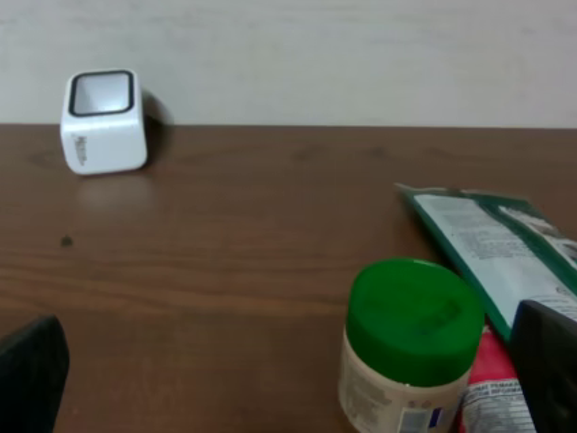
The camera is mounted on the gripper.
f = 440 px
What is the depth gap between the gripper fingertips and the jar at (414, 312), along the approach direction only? Estimated 96 mm.
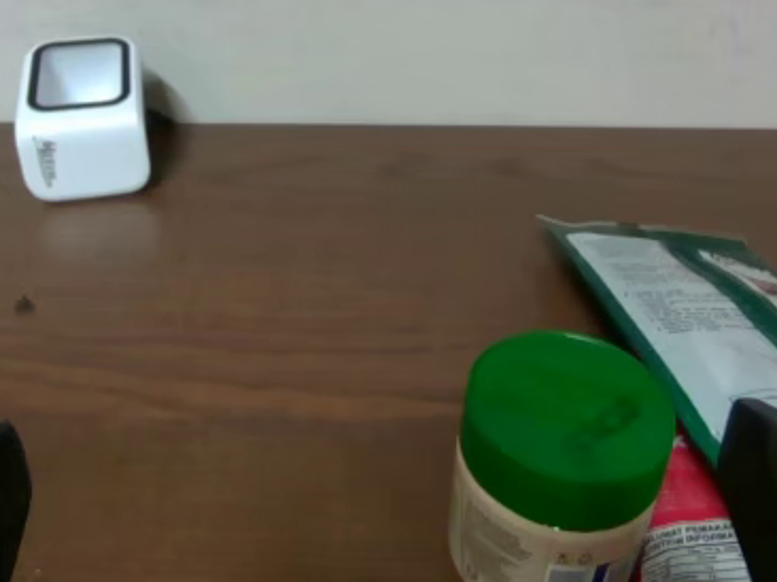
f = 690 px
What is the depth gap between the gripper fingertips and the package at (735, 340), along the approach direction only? Estimated 177 mm.
